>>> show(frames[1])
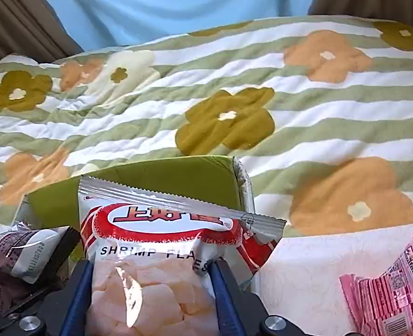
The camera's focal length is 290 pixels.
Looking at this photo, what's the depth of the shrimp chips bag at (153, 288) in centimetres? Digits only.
9.2
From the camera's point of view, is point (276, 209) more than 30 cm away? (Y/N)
Y
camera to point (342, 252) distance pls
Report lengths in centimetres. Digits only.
30.4
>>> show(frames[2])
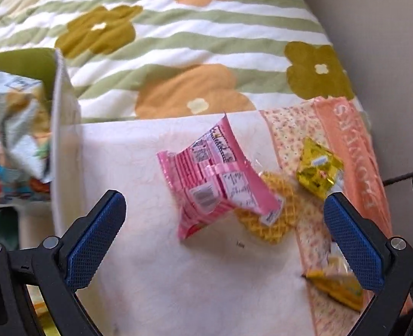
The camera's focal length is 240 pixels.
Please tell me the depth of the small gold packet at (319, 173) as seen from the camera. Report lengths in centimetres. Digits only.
30.5
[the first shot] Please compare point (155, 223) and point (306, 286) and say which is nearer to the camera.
point (155, 223)
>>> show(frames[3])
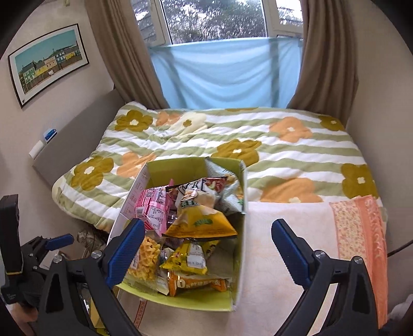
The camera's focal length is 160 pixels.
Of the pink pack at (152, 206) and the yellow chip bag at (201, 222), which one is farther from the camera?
pink pack
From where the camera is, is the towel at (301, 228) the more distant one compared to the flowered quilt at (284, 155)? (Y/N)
N
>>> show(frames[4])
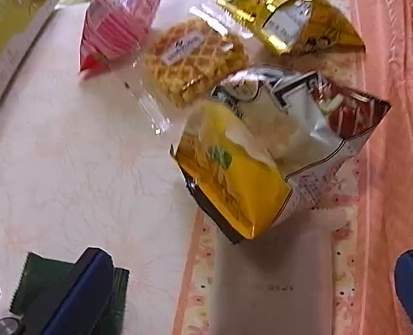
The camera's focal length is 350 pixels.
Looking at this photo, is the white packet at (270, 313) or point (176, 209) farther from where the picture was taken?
point (176, 209)
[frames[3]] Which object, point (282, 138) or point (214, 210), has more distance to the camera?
point (282, 138)
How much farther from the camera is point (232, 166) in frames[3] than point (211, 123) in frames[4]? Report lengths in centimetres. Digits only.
18.5
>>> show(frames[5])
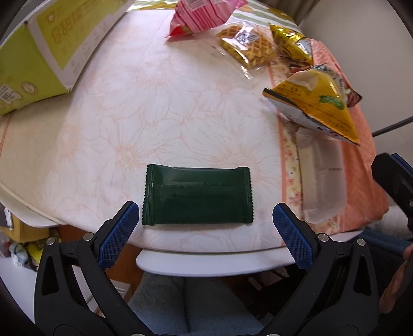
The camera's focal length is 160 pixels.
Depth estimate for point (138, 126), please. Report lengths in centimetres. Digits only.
15.0
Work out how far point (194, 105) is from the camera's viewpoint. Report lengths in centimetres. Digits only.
16.6
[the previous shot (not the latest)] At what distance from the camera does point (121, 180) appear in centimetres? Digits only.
26.6
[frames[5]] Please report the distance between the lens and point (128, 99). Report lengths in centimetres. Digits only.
15.5
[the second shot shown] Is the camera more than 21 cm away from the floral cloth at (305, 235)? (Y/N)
Y
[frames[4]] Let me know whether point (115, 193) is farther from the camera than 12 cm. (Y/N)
Y
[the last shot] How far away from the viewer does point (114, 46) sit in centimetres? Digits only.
17.1
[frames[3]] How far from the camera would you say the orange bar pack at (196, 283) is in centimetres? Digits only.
24.0
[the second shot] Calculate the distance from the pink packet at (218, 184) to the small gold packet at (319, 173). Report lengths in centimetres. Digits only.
15.8
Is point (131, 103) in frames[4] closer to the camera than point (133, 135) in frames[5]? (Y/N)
N
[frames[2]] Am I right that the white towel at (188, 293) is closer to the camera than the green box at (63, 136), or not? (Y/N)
N
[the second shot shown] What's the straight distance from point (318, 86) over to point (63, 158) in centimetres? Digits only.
71.5
